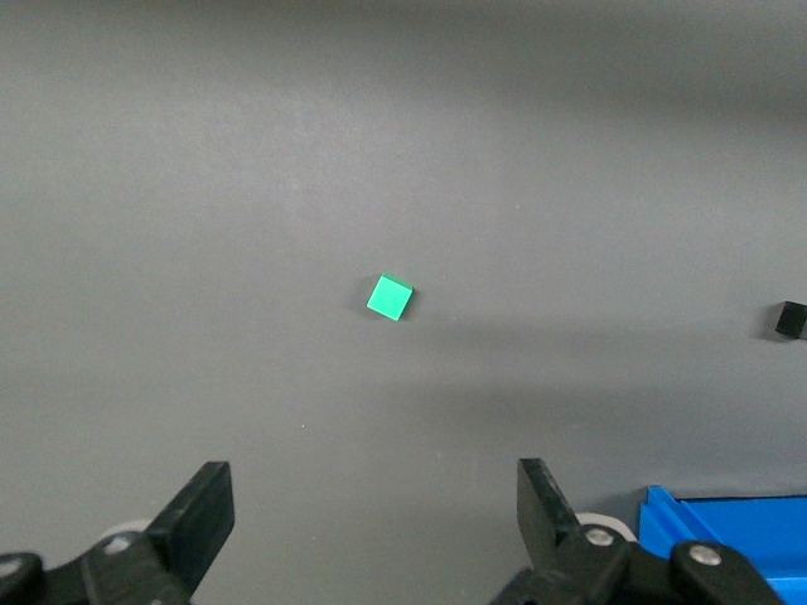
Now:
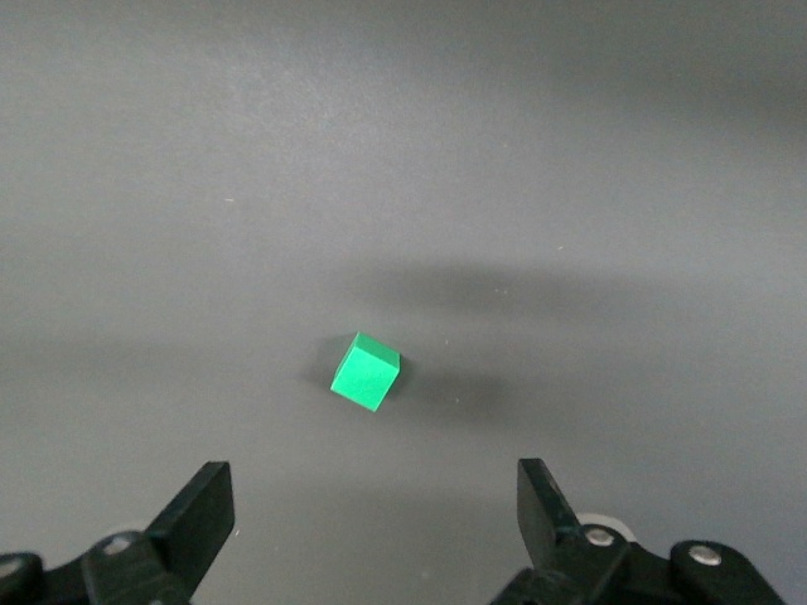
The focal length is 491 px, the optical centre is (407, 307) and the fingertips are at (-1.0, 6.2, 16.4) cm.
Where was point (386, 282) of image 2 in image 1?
[399, 237]
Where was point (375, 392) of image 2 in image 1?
[396, 307]
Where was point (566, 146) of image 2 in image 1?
[516, 139]
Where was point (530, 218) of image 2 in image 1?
[496, 188]
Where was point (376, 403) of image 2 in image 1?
[398, 314]
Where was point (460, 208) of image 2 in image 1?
[447, 183]
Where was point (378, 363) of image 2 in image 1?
[398, 288]
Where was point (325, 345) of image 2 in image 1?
[361, 283]
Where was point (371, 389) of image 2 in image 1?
[394, 305]
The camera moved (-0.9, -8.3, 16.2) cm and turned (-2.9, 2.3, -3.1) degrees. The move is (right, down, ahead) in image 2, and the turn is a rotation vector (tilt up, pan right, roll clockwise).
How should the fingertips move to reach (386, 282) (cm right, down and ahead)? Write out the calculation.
Same point in image 1: (399, 237)
Lens distortion: small
Without the rotation = (399, 237) rotated by (2.9, -2.3, 3.1) degrees = (384, 210)
Parallax in y = 210 - 282 = -72 px
Pixels from centre = 210 - 307 = -97 px
Depth = (focal length × move down - pixels from centre × move ahead) / parallax = (491 × (-8.3) - (-97) × 16.2) / (-72) = (-4075.3 - (-1571.4)) / (-72) = -2503.9 / (-72) = 34.8 cm
Right of the camera = (x - centre x) × depth / focal length = (386 - 407) × 34.8 / 491 = -1.5 cm
Down from the camera = (y - centre y) × depth / focal length = (282 - 307) × 34.8 / 491 = -1.8 cm
Offset = (right, down, depth) - fingertips = (-1.5, -1.8, 34.8) - (-1.0, 6.2, 16.4) = (-0.5, -8.0, 18.4) cm
If I closed now, would that point be between the fingertips? no
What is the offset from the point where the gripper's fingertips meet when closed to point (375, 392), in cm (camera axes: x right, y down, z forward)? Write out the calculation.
Same point in image 1: (396, 307)
Lens distortion: small
Without the rotation = (396, 307) rotated by (2.9, -2.3, 3.1) degrees = (377, 281)
Parallax in y = 281 - 392 = -111 px
Pixels from centre = 281 - 307 = -26 px
Depth = (focal length × move down - pixels from centre × move ahead) / parallax = (491 × (-8.3) - (-26) × 16.2) / (-111) = (-4075.3 - (-421.2)) / (-111) = -3654.1 / (-111) = 32.9 cm
Right of the camera = (x - centre x) × depth / focal length = (375 - 407) × 32.9 / 491 = -2.1 cm
Down from the camera = (y - centre y) × depth / focal length = (392 - 307) × 32.9 / 491 = 5.7 cm
Offset = (right, down, depth) - fingertips = (-2.1, 5.7, 32.9) - (-1.0, 6.2, 16.4) = (-1.1, -0.5, 16.5) cm
If I closed now, would that point be between the fingertips? no
